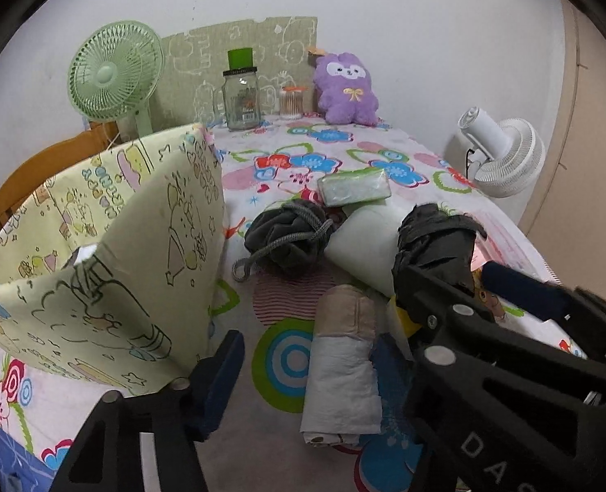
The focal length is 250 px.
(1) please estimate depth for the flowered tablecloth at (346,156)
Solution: 13.9 inches
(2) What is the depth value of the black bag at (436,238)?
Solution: 4.7 inches
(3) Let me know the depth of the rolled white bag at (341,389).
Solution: 4.1 inches
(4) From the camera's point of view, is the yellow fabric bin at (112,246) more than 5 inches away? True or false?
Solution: False
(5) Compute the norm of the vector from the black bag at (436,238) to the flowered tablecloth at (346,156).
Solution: 10.6 inches
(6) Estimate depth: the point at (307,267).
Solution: 6.8 inches
